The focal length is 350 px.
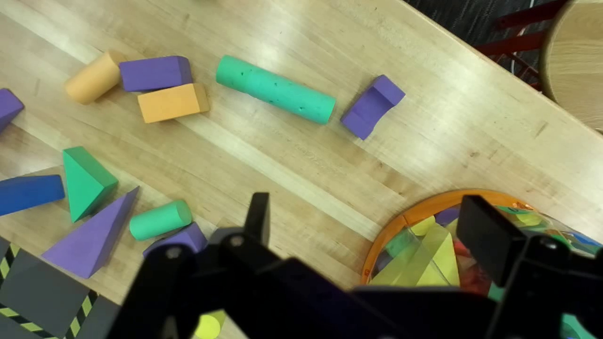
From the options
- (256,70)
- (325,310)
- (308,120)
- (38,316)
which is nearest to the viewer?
(325,310)

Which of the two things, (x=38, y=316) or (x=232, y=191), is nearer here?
(x=232, y=191)

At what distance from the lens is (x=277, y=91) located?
1.453 feet

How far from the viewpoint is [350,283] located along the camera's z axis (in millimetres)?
512

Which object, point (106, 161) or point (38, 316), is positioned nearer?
point (106, 161)

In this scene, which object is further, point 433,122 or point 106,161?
point 106,161

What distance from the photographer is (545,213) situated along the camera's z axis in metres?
0.488

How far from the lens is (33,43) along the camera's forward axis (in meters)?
0.474

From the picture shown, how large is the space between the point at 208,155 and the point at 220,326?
9.09 inches

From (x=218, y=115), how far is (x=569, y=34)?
2.646ft

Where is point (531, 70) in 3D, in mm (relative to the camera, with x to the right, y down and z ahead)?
(821, -357, 1235)

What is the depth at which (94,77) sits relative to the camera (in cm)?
44.6

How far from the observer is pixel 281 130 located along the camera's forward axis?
0.479 m

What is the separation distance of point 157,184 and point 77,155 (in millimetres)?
109

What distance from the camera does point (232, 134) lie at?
0.484 meters

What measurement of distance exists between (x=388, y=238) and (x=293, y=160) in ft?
0.560

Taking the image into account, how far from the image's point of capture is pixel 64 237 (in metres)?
0.527

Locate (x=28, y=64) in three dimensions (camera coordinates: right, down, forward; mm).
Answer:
(-379, -147, 480)

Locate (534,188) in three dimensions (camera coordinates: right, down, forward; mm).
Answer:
(325, 25, 482)

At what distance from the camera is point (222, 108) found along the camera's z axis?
478mm

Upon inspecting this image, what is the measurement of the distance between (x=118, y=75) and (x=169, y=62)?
73 millimetres

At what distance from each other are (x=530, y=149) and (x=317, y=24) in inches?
13.21

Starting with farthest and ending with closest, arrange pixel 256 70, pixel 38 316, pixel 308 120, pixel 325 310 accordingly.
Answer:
pixel 38 316
pixel 308 120
pixel 256 70
pixel 325 310
